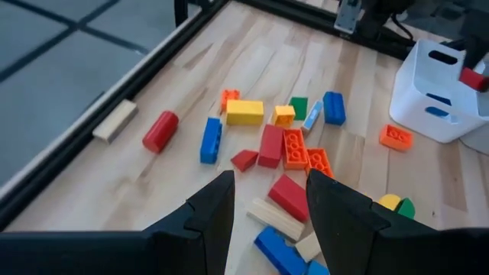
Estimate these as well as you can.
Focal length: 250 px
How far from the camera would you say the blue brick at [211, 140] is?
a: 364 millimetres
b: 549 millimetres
a: 364 millimetres
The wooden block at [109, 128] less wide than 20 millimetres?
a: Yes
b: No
b: No
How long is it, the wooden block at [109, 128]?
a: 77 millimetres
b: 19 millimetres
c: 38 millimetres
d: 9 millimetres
a: 77 millimetres
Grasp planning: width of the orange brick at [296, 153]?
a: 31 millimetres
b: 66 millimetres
a: 31 millimetres
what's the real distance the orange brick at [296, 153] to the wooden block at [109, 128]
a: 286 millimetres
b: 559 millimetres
a: 286 millimetres
